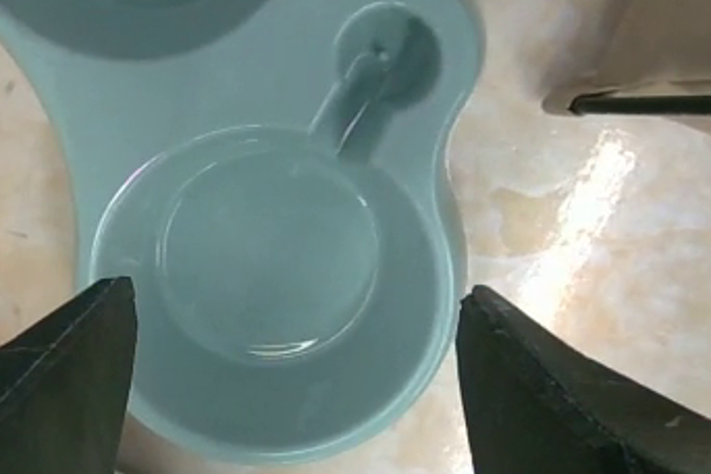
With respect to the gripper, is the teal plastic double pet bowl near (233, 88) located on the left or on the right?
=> left
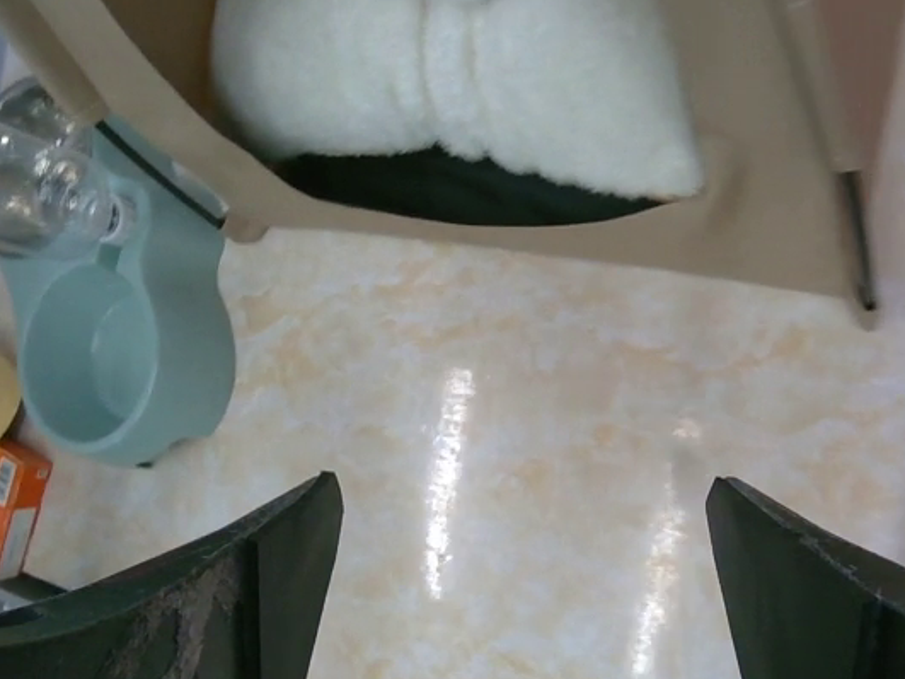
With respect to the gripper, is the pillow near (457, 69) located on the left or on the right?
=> left
